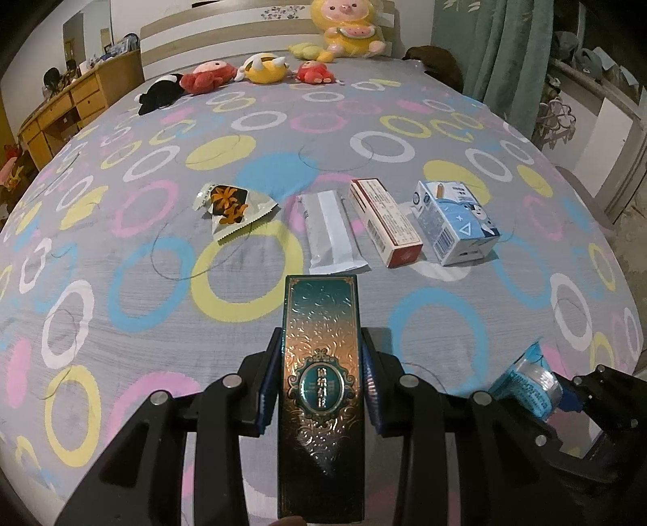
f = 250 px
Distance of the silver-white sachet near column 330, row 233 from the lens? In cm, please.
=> 21.9 cm.
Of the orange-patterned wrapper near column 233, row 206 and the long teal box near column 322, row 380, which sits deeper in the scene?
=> The orange-patterned wrapper.
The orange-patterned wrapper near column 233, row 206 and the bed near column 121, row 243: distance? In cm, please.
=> 14.7 cm.
